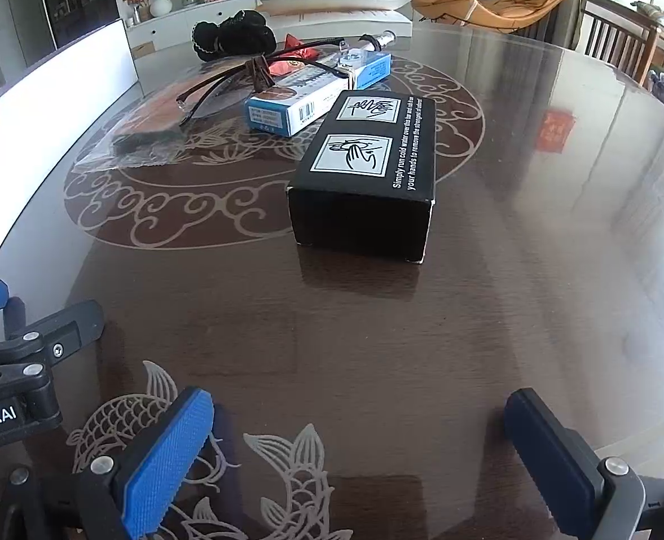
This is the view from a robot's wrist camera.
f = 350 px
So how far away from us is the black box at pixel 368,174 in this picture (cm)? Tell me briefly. In camera coordinates, the black box at pixel 368,174 has a depth of 13.4 cm.
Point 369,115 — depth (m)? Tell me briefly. The estimated depth of point 369,115 from the camera is 0.163 m.
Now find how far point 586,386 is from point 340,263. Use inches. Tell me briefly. In the real scene, point 340,263 and point 586,386 are separated by 4.7 in, point to point.
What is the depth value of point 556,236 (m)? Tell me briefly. From the lens, point 556,236 is about 0.155 m away.
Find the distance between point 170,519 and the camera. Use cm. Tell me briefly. Point 170,519 has a depth from the camera of 8.6 cm.
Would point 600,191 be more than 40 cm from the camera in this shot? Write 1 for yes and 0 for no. 0
